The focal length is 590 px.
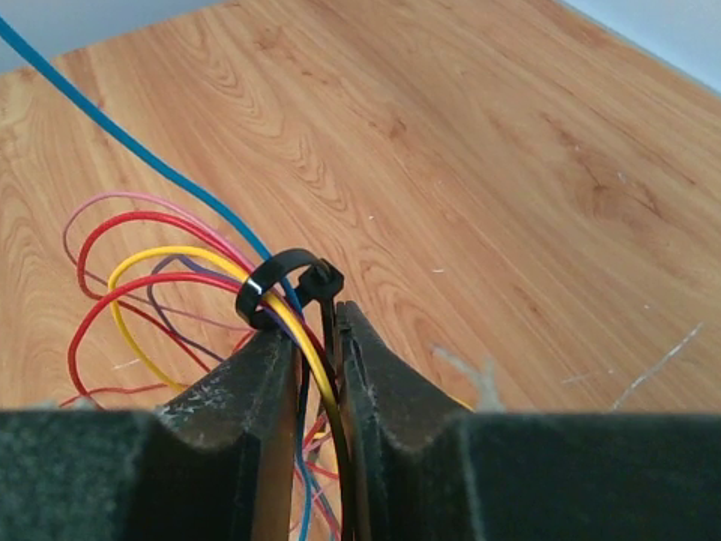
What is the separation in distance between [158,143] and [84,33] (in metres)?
0.23

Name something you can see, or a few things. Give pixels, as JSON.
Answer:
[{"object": "black zip tie", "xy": [274, 274]}]

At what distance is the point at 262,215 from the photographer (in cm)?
42.0

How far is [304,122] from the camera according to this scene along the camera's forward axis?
48.3 cm

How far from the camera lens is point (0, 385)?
342 millimetres

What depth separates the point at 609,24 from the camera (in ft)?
1.89

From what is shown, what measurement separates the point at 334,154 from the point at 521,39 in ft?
0.76

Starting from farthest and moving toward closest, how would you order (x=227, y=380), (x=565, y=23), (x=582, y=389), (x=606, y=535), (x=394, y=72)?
1. (x=565, y=23)
2. (x=394, y=72)
3. (x=582, y=389)
4. (x=227, y=380)
5. (x=606, y=535)

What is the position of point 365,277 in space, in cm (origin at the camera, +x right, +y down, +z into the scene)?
(0.3, 0.4, 38.4)

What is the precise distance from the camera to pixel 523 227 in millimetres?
407

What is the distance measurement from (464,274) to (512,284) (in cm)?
3.0

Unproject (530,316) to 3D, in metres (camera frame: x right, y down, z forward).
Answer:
(0.103, 0.027, 0.364)

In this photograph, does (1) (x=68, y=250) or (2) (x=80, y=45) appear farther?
(2) (x=80, y=45)

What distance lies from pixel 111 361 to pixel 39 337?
56 mm

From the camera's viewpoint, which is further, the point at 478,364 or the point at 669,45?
the point at 669,45

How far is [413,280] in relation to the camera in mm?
382

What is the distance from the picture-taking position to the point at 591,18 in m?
0.58

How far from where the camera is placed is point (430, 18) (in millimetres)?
575
